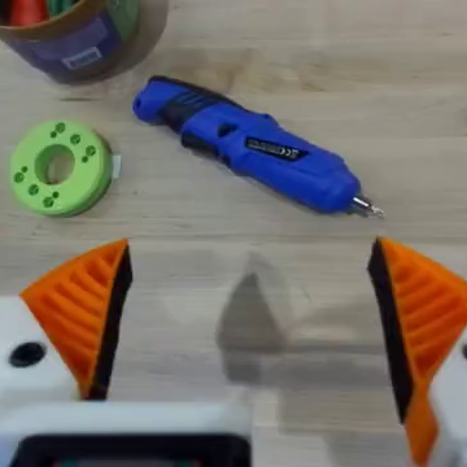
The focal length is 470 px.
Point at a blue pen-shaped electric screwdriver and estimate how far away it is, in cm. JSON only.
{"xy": [238, 134], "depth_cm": 37.9}
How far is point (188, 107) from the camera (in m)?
0.395
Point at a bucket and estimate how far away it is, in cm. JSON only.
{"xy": [70, 46], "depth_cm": 38.9}
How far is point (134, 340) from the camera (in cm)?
39.9
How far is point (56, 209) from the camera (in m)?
0.410
